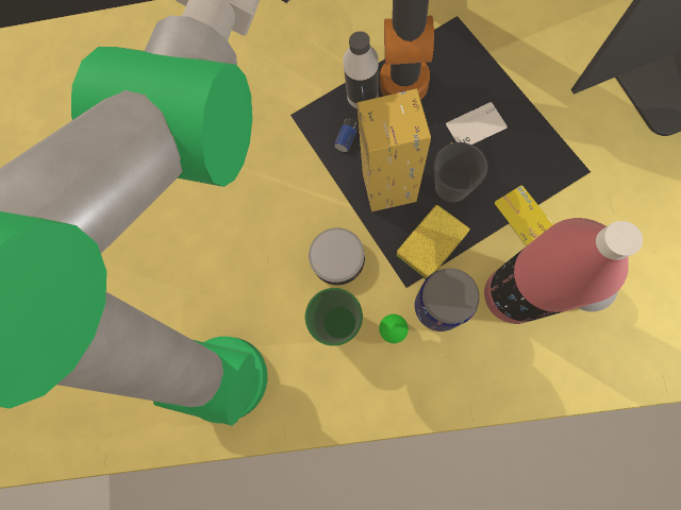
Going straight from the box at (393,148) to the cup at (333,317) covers 28.3 cm.
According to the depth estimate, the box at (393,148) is 52.0 cm from the camera.
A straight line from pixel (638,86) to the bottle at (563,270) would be 49.7 cm long.
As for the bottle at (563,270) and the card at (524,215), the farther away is the card.
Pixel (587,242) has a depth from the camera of 39.9 cm.
